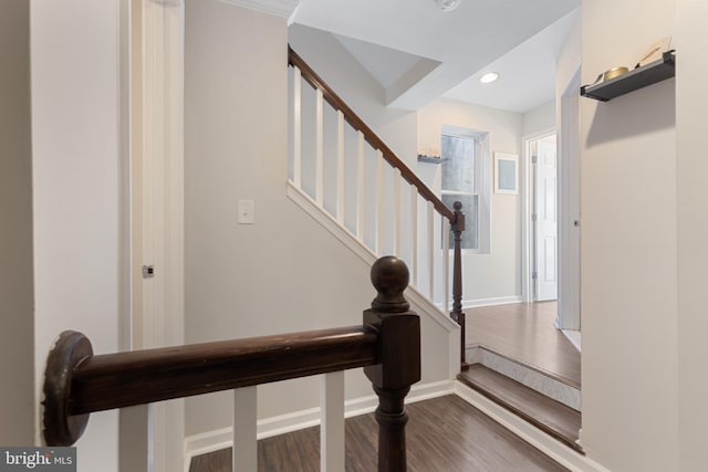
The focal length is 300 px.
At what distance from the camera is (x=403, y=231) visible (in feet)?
9.86

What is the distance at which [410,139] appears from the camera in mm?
3059

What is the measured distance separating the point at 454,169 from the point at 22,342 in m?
4.10

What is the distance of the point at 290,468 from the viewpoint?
1467mm

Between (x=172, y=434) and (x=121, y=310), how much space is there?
3.32ft

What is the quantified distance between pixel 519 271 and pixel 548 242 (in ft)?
1.83

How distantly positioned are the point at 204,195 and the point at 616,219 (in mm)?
1938

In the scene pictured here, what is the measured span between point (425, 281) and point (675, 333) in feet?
7.35

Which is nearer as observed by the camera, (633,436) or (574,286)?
(633,436)

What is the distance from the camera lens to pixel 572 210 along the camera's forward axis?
288cm

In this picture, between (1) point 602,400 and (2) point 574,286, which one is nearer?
(1) point 602,400

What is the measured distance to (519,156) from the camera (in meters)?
4.09

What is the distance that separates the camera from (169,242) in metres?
1.27

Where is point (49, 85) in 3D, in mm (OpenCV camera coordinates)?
(-345, -171, 341)

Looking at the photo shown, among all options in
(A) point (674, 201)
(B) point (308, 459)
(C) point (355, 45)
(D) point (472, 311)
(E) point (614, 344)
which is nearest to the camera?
(A) point (674, 201)

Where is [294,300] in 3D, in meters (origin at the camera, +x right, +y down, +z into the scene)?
(-0.35, 0.38, 1.77)

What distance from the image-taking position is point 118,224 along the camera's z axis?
22.6 inches

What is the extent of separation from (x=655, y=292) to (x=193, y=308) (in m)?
2.02

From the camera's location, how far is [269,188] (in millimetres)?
1720

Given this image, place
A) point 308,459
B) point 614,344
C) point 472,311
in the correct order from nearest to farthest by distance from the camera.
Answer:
point 614,344
point 308,459
point 472,311

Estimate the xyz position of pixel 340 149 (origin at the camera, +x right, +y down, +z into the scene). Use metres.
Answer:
(-0.09, -0.54, 1.87)

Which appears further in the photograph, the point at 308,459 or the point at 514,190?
the point at 514,190

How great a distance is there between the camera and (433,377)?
210 centimetres
